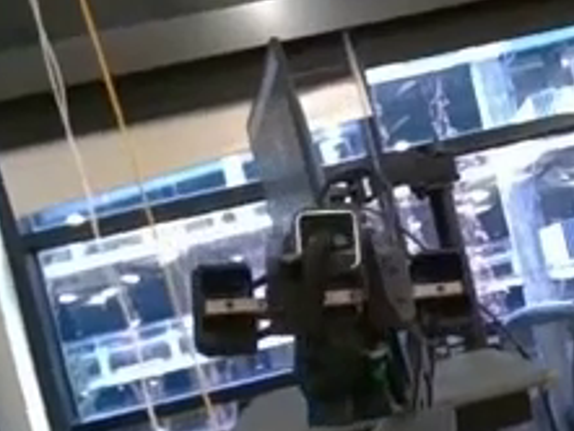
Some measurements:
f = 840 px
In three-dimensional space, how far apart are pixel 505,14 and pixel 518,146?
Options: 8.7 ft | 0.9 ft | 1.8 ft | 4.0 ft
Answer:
1.8 ft
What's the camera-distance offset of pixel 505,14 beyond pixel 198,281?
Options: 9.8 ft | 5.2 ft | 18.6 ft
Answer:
9.8 ft
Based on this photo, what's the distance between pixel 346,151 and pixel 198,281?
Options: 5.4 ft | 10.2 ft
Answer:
10.2 ft
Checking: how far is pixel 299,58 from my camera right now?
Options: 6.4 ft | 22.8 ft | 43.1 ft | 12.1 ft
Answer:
12.1 ft
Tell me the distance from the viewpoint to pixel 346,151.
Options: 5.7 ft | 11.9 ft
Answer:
11.9 ft
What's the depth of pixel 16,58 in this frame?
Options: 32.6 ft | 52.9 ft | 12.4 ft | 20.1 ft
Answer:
12.4 ft
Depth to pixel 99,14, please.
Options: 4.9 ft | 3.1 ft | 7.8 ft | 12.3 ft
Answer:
12.3 ft
